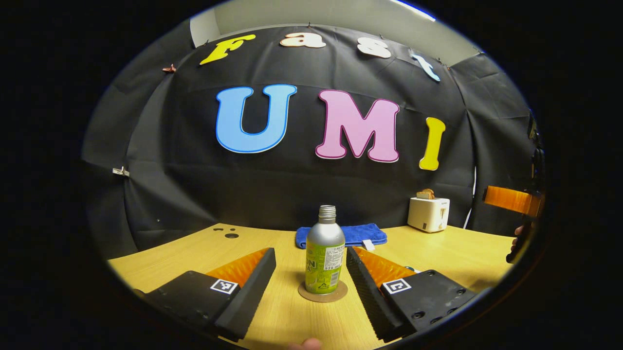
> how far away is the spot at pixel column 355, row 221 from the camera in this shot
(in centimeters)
About 58.5 cm.
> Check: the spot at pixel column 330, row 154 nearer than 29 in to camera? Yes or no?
Yes.
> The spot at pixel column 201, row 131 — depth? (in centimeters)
About 46.8 cm.
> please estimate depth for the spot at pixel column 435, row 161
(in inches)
About 22.9 in.
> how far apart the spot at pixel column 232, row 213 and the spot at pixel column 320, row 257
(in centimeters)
About 45.9 cm.
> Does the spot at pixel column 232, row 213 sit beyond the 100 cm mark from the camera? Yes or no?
No.
